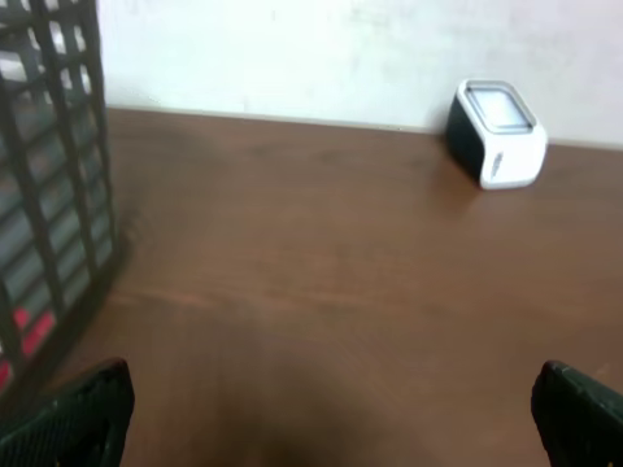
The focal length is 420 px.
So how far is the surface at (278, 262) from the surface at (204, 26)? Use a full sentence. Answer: Taking depth into account, the surface at (278, 262) and the surface at (204, 26) are 342 mm apart.
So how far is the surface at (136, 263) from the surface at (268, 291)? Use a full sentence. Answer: Taking depth into account, the surface at (136, 263) and the surface at (268, 291) are 110 mm apart.
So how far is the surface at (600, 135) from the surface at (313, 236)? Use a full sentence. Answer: Taking depth into account, the surface at (600, 135) and the surface at (313, 236) are 531 mm apart.
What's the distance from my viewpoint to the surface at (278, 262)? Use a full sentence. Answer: Looking through the camera, the surface at (278, 262) is about 366 mm away.
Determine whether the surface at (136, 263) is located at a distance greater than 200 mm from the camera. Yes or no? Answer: yes
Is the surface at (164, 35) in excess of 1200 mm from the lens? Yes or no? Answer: no
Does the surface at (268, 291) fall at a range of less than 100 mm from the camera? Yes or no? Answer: no
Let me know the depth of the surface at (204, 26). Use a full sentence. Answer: From the viewpoint of this photo, the surface at (204, 26) is 528 mm away.
